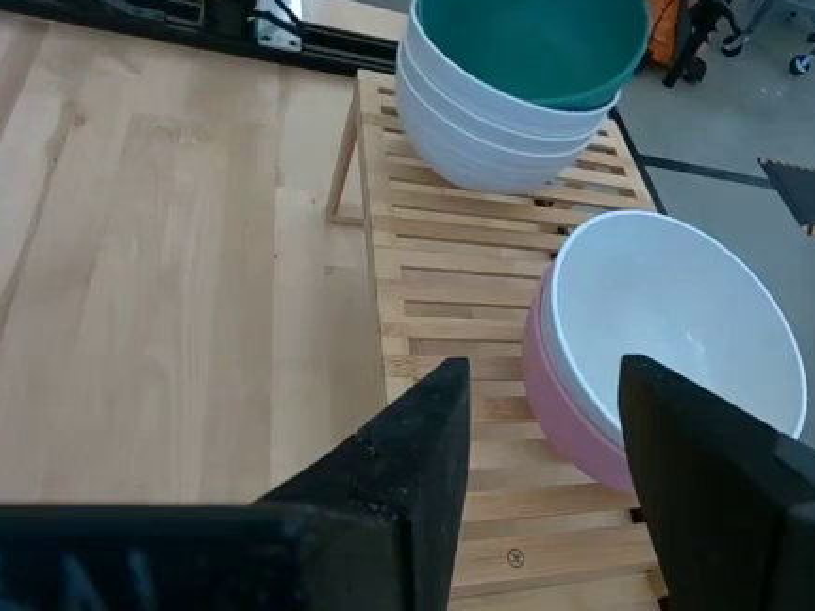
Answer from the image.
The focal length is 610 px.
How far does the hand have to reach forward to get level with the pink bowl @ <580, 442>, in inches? 5.7 in
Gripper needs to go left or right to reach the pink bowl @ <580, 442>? Right
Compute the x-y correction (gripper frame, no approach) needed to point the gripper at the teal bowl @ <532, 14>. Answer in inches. 0.9 in to the right and 3.1 in up
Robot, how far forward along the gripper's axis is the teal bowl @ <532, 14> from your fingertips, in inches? 14.9 in
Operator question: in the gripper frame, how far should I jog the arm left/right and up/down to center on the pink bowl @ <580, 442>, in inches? 1.3 in to the right and 4.7 in down
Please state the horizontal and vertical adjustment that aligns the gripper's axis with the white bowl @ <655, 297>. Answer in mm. 90 mm to the right and 84 mm down
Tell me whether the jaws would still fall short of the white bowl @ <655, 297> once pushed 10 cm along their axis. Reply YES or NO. YES
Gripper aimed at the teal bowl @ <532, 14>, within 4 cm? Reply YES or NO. NO
